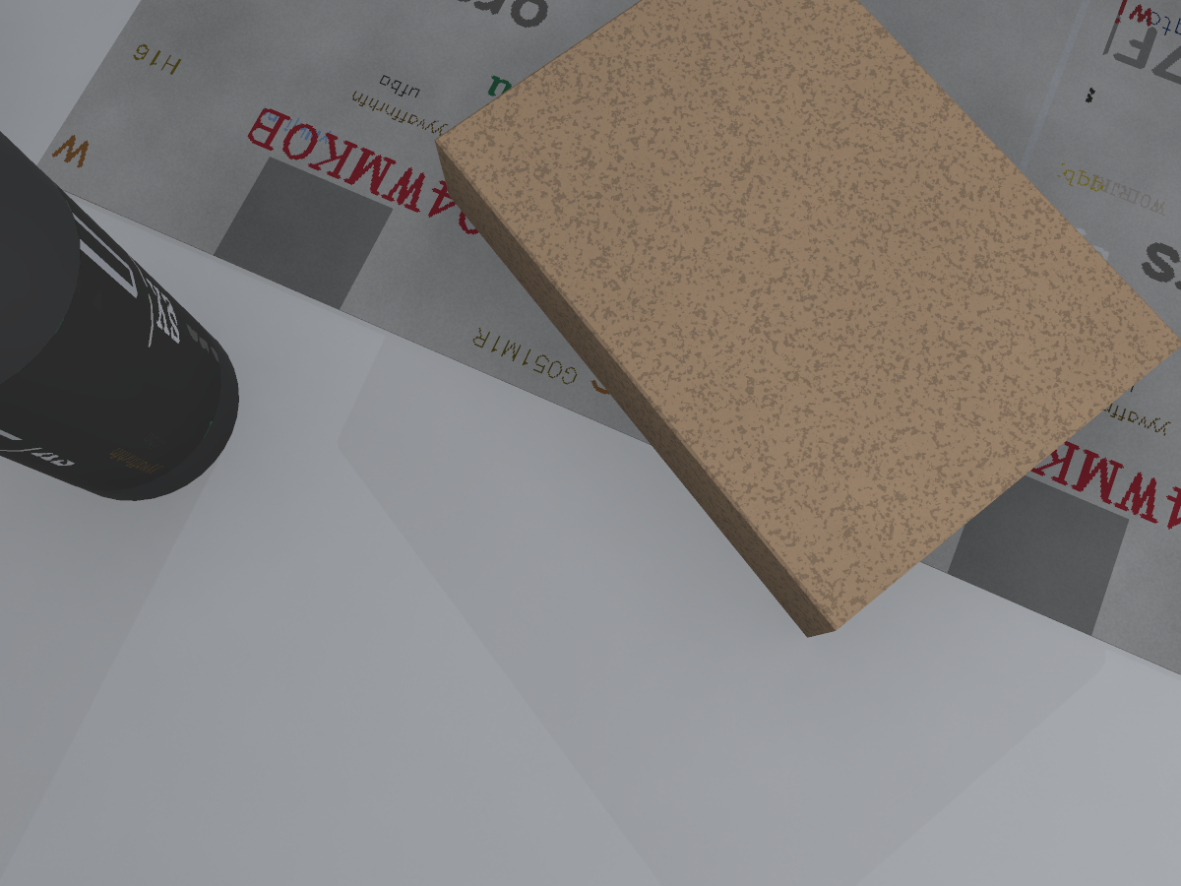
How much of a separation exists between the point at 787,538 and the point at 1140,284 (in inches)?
5.51

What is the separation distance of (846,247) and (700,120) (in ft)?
0.167

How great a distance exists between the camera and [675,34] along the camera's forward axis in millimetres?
276

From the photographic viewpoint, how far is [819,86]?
0.897 feet

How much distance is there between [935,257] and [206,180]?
0.205m

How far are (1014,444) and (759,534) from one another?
66 mm

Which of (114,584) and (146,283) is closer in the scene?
(146,283)

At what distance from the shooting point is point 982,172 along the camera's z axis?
26.8 cm

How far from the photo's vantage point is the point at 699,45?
276mm

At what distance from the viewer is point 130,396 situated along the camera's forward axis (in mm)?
226

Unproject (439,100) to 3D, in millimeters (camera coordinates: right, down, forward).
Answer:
(-45, -102, 308)

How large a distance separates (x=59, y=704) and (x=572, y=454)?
0.148 m

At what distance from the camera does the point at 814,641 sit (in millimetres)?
272

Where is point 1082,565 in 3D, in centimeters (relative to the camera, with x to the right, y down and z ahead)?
(13.2, 3.3, 27.7)

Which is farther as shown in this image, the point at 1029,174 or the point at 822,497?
the point at 1029,174

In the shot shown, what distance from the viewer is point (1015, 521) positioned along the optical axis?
0.280 metres

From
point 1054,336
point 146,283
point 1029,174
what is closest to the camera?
point 146,283

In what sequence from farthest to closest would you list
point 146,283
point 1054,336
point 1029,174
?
point 1029,174 → point 1054,336 → point 146,283

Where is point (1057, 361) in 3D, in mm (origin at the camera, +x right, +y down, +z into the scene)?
(116, -20, 256)

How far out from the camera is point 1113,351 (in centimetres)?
25.7

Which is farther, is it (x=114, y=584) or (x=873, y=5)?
(x=873, y=5)

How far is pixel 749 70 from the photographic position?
274 millimetres

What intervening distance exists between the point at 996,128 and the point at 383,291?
187 mm
